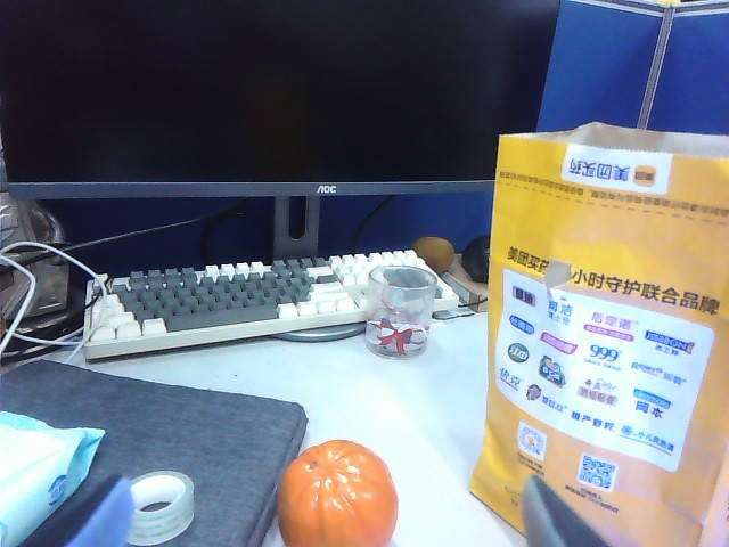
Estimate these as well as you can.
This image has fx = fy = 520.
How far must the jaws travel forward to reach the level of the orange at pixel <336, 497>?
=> 5.5 in
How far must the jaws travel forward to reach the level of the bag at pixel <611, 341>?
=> 6.2 in
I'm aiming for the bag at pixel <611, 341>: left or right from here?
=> right
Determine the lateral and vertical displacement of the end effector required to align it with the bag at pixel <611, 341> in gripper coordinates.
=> 5.2 in right, 3.3 in down
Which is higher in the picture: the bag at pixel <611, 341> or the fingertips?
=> the bag at pixel <611, 341>
